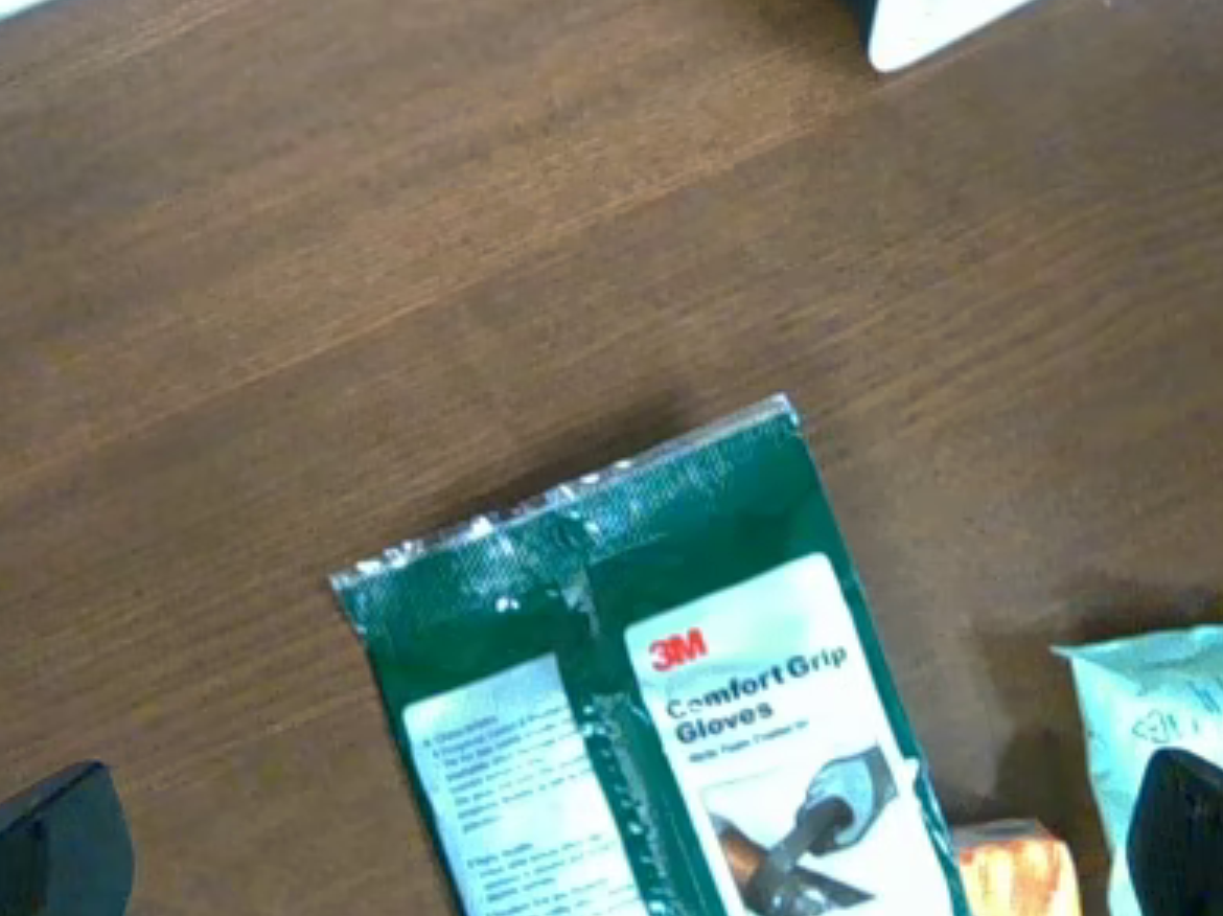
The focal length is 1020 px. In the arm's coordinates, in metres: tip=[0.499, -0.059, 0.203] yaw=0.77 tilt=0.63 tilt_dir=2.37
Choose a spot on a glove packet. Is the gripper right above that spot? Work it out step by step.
Glove packet: at (710, 719)
Going straight down, the gripper lands at: (643, 694)
Error right in the picture ≈ 0.018 m
Error up in the picture ≈ -0.006 m
Picture right, in the arm's axes = (cos(yaw), sin(yaw)) = (cos(0.77), sin(0.77)) = (0.718, 0.696)
Picture up, in the arm's axes = (-sin(yaw), cos(yaw)) = (-0.696, 0.718)
Move = error right × picture right + error up × picture up = 0.018 × (0.718, 0.696) + (-0.006) × (-0.696, 0.718) = (0.017, 0.008) m
New position = tip + move = (0.499, -0.059) + (0.017, 0.008) = (0.516, -0.051) m
Distance to move = √(0.017² + 0.008²) = 0.019 m
Lined up (within 0.02 m)? 0.019 < 0.02, so yes
